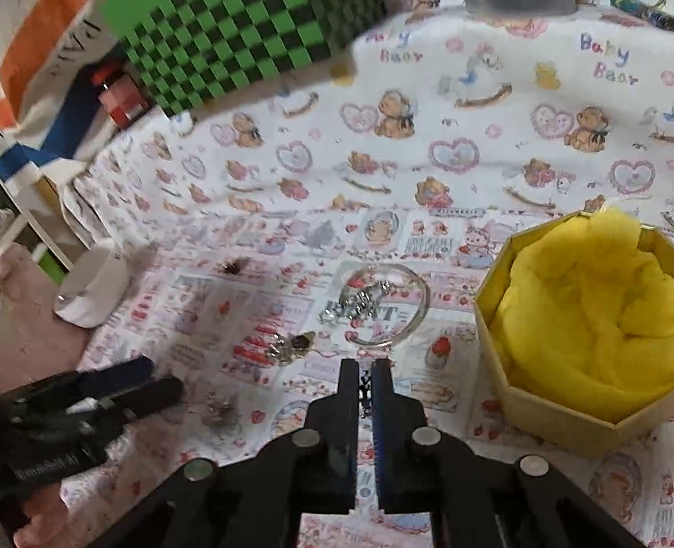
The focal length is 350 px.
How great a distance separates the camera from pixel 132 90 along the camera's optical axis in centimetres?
37.4

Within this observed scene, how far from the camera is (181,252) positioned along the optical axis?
37.5cm

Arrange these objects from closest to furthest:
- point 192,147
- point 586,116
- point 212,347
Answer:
point 586,116, point 212,347, point 192,147

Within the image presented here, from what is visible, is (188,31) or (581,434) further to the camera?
(188,31)

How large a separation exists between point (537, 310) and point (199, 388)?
226 mm

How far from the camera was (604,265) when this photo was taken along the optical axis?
0.483 ft

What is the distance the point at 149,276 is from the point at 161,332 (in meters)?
0.114

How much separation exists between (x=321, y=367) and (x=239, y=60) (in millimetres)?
211

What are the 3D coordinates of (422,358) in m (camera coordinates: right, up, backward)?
(0.047, -0.047, -0.188)

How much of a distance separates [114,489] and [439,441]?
0.864 feet

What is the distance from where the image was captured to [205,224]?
402mm

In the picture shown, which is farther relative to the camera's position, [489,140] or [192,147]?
[192,147]

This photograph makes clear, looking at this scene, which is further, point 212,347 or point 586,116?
point 212,347

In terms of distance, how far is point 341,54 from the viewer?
19.5 centimetres

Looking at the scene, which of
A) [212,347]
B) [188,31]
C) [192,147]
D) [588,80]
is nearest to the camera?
[588,80]

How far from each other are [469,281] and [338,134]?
0.143 meters

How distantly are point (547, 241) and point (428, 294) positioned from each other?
83 millimetres

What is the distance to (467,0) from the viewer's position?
0.162m

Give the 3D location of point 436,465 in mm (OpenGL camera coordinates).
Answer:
(23, -45, -71)

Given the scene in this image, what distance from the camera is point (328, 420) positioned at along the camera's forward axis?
0.299 ft

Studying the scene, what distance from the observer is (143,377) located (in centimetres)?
21.4

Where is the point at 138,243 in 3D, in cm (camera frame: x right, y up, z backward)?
(-34.4, 5.3, -53.0)

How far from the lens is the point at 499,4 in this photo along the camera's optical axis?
0.145 m
